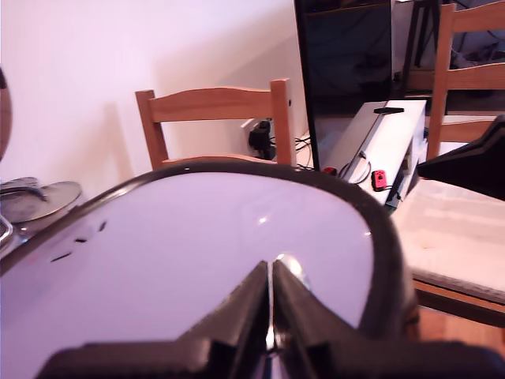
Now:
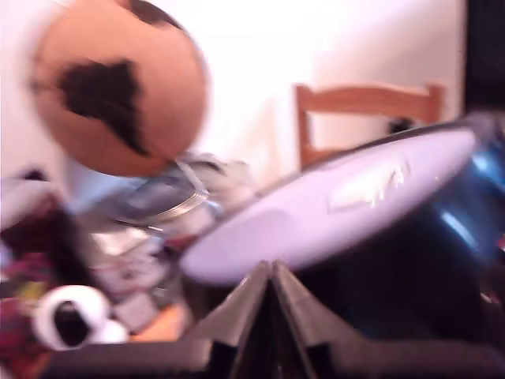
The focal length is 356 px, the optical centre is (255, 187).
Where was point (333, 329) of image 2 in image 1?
on the gripper
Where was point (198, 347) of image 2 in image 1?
on the gripper
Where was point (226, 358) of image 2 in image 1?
on the gripper
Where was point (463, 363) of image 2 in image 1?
on the gripper
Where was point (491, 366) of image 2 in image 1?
on the gripper
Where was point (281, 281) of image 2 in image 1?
on the gripper
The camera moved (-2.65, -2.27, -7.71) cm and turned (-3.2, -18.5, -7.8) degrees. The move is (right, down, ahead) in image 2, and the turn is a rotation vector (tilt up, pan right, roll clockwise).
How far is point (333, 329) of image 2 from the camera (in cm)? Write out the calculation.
Same point in image 1: it moves with the camera, so can't triangulate
Depth ≈ 8.3 cm
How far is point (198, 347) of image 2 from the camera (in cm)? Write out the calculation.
Same point in image 1: it moves with the camera, so can't triangulate
Depth ≈ 5.7 cm
